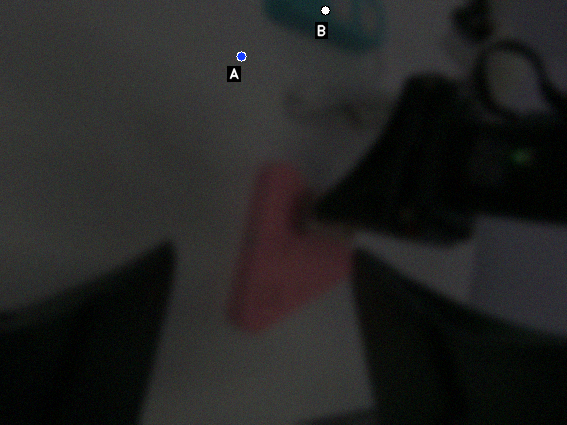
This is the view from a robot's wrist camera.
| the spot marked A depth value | 32.2 centimeters. |
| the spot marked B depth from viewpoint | 35.2 centimeters. |
